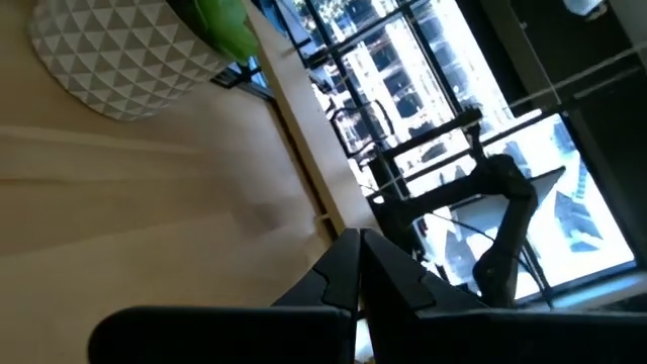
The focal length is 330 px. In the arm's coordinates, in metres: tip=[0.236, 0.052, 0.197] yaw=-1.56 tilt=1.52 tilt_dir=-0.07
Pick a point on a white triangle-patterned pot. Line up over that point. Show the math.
White triangle-patterned pot: pixel (119, 51)
Where the gripper would land: below the image
Gap right in the image ~ -0.129 m
Gap up in the image ~ 0.193 m
Image right, in the arm's axes = (cos(yaw), sin(yaw)) = (cos(-1.56), sin(-1.56)) = (0.011, -1.000)
Image up, in the arm's axes = (-sin(yaw), cos(yaw)) = (1.000, 0.011)
Move = gap right * image right + gap up * image up = -0.129 * (0.011, -1.000) + 0.193 * (1.000, 0.011) = (0.192, 0.131) m
Target = tip + move = (0.236, 0.052) + (0.192, 0.131) = (0.428, 0.183) m
Distance to move = sqrt(0.192**2 + 0.131**2) = 0.232 m
Lined up to begin with (within 0.02 m)? 0.232 >= 0.02, so no
